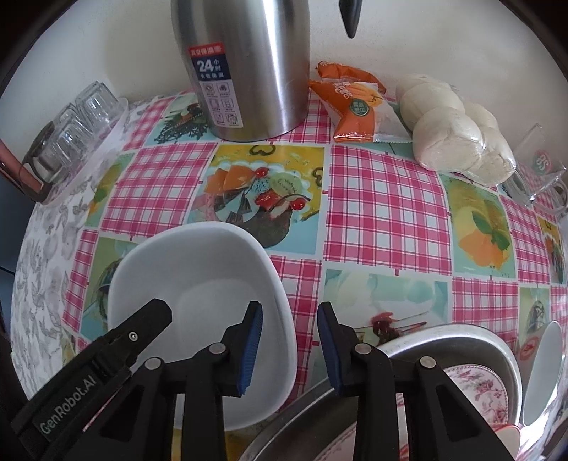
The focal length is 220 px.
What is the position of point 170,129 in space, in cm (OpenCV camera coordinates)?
(-15.8, -16.2, 23.0)

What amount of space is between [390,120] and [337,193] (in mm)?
105

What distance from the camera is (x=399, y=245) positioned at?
0.17 m

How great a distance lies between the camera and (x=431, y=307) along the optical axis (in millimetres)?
149

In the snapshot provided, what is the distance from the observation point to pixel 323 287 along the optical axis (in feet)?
0.52

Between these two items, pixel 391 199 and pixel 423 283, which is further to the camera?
pixel 391 199

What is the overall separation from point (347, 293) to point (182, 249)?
0.12m

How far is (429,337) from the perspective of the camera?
0.308ft

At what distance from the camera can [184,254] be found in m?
0.12

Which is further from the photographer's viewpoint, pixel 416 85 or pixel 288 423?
pixel 416 85

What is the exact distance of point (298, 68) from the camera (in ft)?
0.51

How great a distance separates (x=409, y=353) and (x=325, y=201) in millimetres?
135

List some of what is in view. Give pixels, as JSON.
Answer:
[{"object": "floral plate", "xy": [476, 386]}]

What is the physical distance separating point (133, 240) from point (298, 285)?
167 mm

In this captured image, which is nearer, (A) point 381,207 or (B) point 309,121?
(A) point 381,207

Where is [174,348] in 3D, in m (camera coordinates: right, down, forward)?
(-0.088, 0.077, 0.142)

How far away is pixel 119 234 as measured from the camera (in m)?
0.18

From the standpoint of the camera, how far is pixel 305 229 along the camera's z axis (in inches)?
6.87
